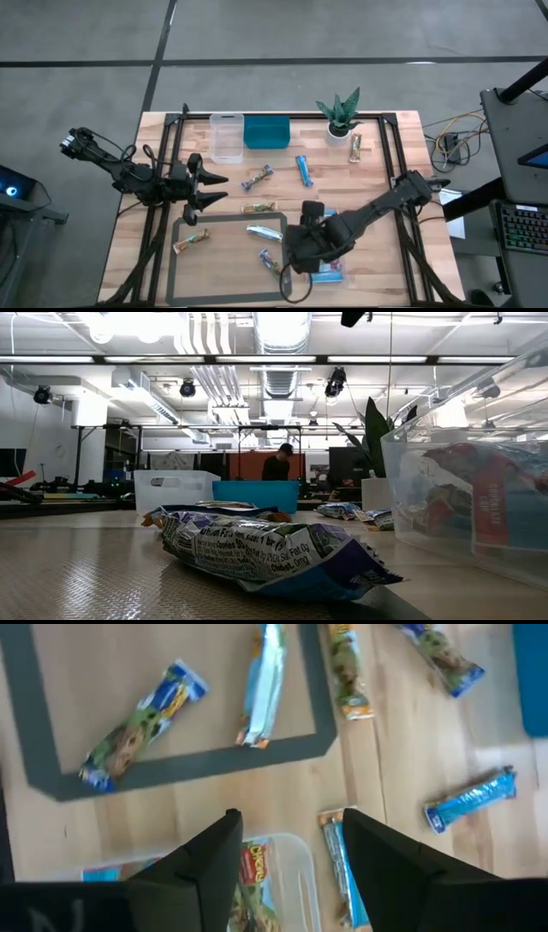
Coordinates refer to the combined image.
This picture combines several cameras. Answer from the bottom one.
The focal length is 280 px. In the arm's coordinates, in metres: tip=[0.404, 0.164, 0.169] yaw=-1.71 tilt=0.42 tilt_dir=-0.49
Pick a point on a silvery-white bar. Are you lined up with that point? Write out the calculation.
Silvery-white bar: at (264, 683)
Going straight down, the gripper lands at: (256, 801)
Offset right in the image: about 0.004 m
Offset up in the image: about 0.113 m
Image right, in the arm's axes = (cos(yaw), sin(yaw)) = (cos(-1.71), sin(-1.71)) = (-0.139, -0.990)
Image up, in the arm's axes = (-sin(yaw), cos(yaw)) = (0.990, -0.139)
Move = offset right * image right + offset up * image up = 0.004 * (-0.139, -0.990) + 0.113 * (0.990, -0.139) = (0.111, -0.020) m
Target = tip + move = (0.404, 0.164) + (0.111, -0.020) = (0.515, 0.144) m
Distance to move = sqrt(0.111^2 + (-0.020)^2) = 0.113 m
Lined up (within 0.02 m)? 0.113 >= 0.02, so no
